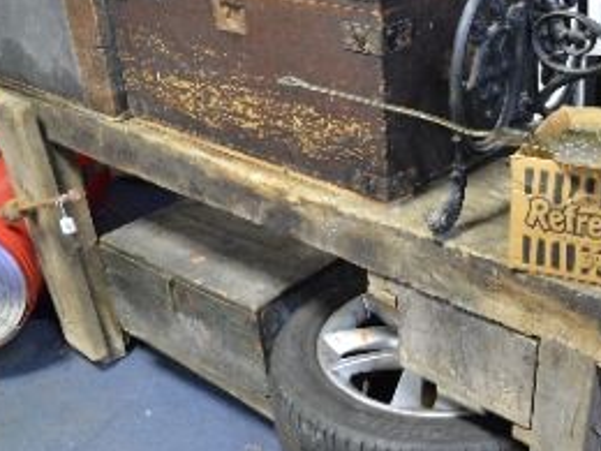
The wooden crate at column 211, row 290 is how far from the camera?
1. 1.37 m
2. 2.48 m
2
